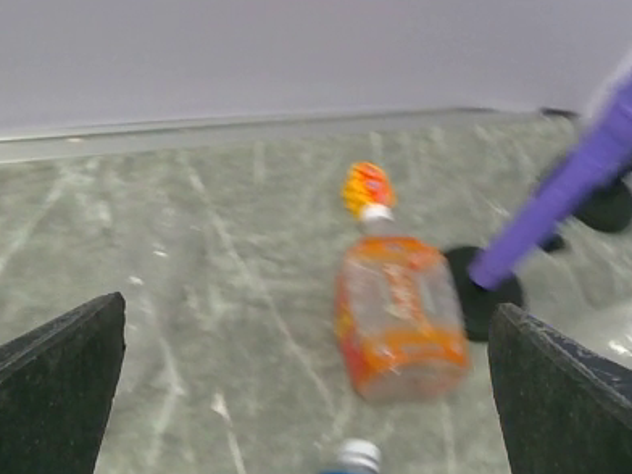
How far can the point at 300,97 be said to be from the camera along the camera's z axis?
0.732 meters

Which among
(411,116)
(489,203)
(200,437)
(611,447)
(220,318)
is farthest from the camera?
(411,116)

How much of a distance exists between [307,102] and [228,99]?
0.098m

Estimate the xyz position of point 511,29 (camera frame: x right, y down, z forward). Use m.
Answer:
(0.233, -0.247, 0.743)

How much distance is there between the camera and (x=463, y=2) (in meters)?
0.678

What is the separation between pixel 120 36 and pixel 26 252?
21.3 centimetres

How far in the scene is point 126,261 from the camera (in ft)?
1.946

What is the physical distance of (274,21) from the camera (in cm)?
62.0

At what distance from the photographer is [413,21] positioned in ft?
2.235

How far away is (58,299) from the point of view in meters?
0.555

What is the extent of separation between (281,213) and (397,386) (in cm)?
22.3

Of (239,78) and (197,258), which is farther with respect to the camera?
(239,78)

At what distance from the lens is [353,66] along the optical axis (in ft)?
2.342

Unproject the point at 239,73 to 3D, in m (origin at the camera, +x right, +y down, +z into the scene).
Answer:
(-0.080, -0.172, 0.667)

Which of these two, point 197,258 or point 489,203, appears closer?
point 197,258

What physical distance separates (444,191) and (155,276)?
0.358 meters

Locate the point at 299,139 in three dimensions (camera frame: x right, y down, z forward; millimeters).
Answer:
(-19, -114, 741)

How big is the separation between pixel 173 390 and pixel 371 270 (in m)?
0.206

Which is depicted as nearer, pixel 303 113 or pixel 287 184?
pixel 287 184

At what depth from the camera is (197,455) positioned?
512mm

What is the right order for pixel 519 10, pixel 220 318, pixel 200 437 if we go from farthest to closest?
pixel 519 10
pixel 220 318
pixel 200 437

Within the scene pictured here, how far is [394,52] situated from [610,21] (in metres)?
0.298

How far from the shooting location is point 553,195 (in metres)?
0.493
